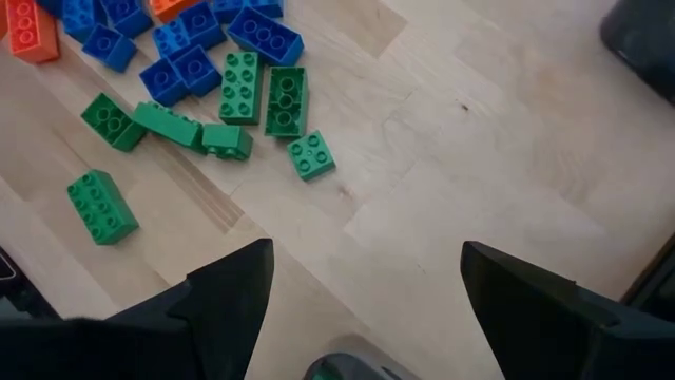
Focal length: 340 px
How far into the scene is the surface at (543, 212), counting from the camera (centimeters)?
around 28.3 cm
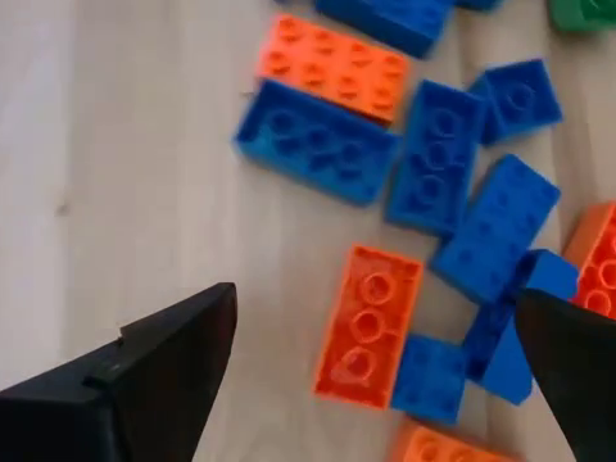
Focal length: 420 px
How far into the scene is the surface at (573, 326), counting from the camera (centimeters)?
around 8.2 cm
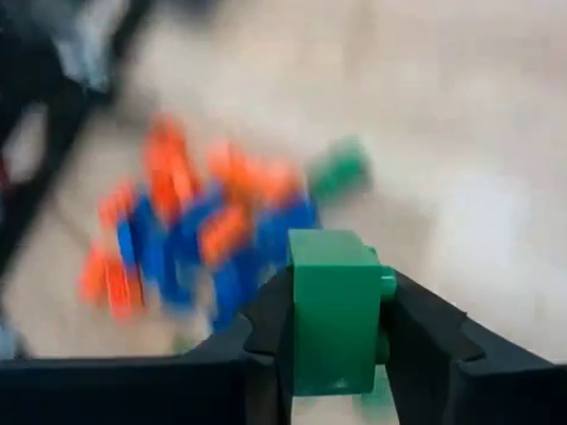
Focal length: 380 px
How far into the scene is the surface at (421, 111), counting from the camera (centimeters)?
around 35.7 cm
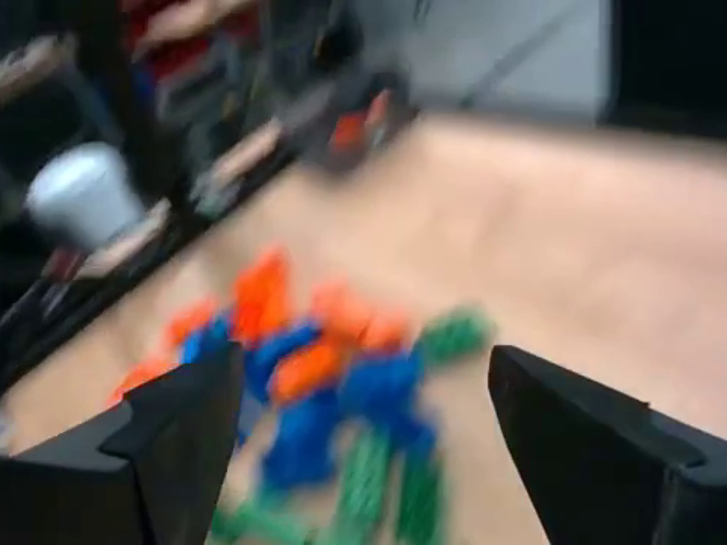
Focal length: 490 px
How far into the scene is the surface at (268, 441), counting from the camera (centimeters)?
around 43.3 cm
